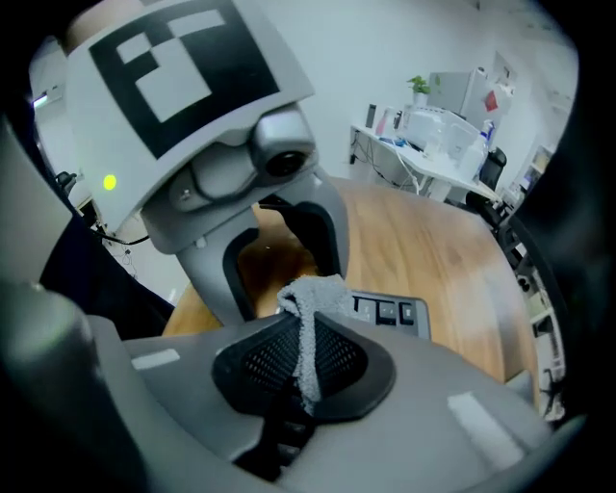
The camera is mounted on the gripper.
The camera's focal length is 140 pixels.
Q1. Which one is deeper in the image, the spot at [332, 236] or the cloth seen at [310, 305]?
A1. The spot at [332, 236].

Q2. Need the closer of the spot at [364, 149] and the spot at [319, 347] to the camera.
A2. The spot at [319, 347].

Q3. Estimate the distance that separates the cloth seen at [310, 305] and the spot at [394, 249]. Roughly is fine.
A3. 16 cm.

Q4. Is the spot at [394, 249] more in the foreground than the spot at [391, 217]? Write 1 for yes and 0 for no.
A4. 1

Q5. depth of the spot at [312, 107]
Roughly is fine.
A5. 105 cm.

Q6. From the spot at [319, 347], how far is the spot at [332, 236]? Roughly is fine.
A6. 8 cm.

